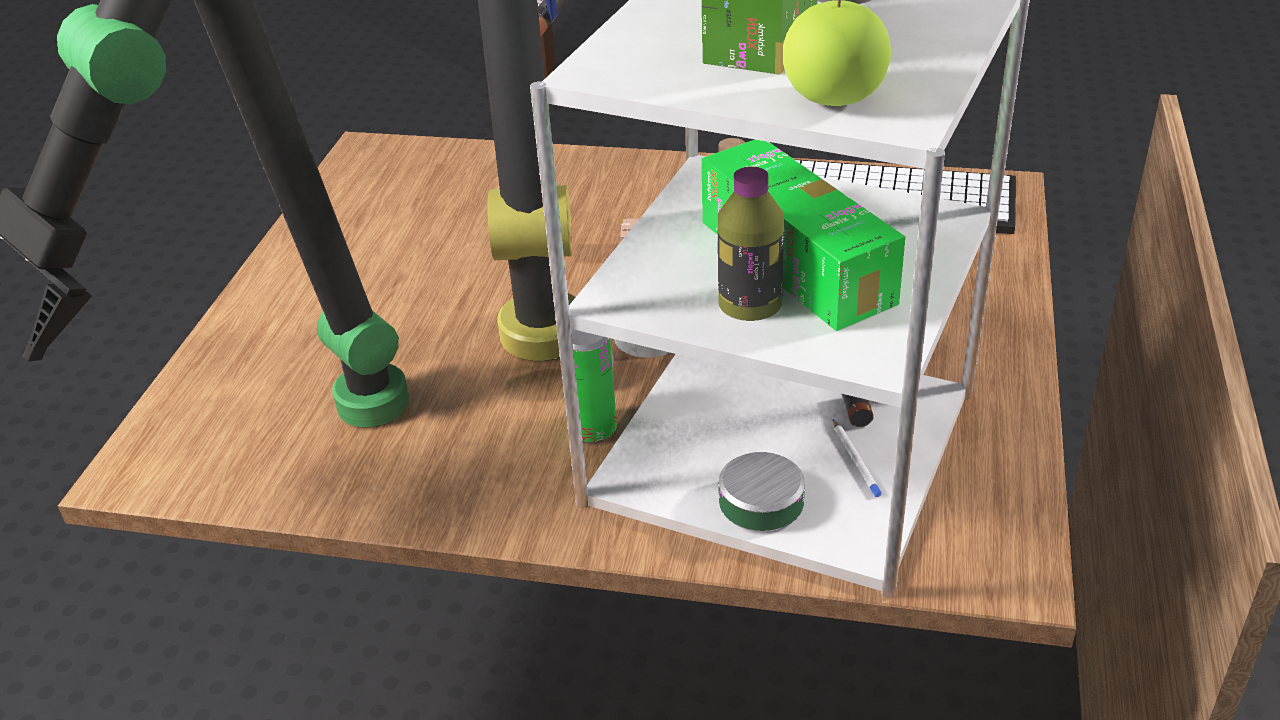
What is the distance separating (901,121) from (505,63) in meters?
0.516

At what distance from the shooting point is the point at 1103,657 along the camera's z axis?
176.1 cm

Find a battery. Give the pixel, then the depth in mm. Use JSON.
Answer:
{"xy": [858, 410], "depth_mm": 1373}

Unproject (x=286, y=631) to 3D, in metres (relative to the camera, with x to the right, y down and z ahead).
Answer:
(-0.567, 0.436, 2.087)

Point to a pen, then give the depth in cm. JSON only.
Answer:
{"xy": [857, 460], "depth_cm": 133.7}

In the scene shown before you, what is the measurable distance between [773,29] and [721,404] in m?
0.514

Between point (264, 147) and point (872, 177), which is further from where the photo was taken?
point (872, 177)

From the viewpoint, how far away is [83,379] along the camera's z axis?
2.627 metres

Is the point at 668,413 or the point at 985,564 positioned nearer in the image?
the point at 985,564

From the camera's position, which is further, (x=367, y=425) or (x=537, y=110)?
(x=367, y=425)

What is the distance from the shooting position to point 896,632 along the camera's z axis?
2026 millimetres

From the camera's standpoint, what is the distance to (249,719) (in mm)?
1956

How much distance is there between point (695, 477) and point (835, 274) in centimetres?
31.8

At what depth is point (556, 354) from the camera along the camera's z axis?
1.521 meters

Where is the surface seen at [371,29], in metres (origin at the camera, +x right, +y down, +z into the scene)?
(-0.805, -0.990, 3.896)

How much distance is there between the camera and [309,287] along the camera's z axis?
1.670 m

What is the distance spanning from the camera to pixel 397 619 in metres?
2.095

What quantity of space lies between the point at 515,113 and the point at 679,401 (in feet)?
1.175

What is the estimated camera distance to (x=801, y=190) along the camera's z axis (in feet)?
3.913
